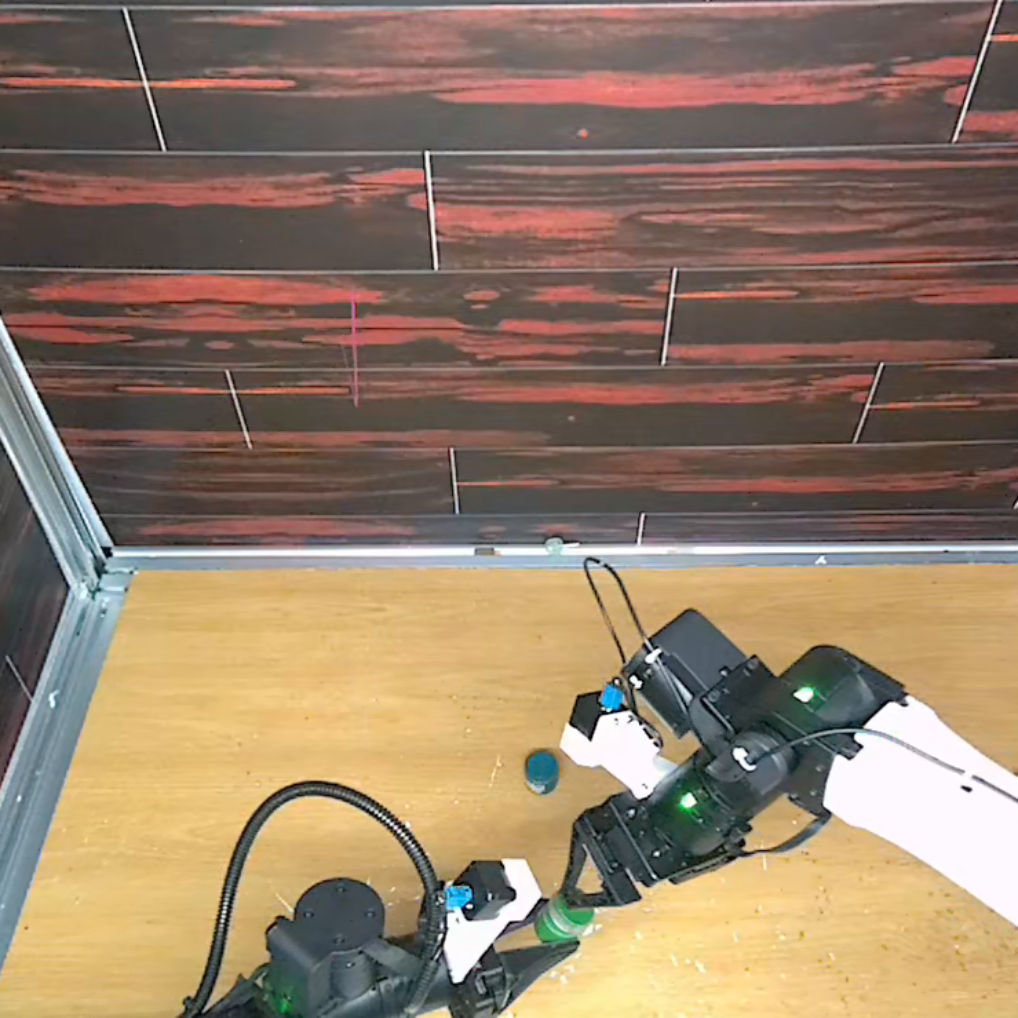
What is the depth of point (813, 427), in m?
1.11
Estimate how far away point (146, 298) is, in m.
0.98
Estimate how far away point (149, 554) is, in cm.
126.5
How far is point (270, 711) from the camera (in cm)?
109.7
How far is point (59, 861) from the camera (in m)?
0.98
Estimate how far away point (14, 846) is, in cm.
101.7
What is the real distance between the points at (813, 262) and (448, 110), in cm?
36.2
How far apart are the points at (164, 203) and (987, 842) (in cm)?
84.0
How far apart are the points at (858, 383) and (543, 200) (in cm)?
38.9
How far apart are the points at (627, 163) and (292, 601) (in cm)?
60.5
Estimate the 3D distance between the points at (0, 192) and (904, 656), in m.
1.01
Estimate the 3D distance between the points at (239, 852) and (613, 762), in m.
0.27
